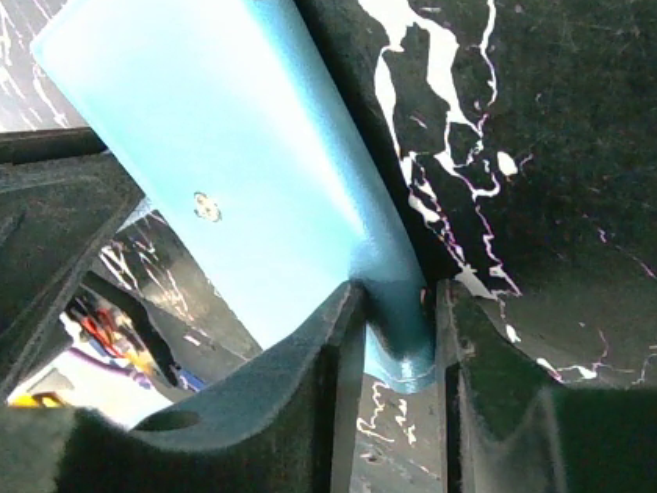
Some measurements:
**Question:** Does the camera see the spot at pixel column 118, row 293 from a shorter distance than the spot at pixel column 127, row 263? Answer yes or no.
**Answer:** No.

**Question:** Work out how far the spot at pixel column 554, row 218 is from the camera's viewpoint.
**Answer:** Roughly 11.6 cm.

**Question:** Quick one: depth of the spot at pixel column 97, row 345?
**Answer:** Roughly 46.5 cm.

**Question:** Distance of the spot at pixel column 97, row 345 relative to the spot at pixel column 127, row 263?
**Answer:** Roughly 16.4 cm.

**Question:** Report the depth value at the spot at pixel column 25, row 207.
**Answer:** Roughly 18.1 cm.

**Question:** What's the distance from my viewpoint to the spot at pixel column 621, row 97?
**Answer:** Roughly 9.1 cm.

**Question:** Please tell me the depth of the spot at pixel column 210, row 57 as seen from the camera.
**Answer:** Roughly 13.3 cm.

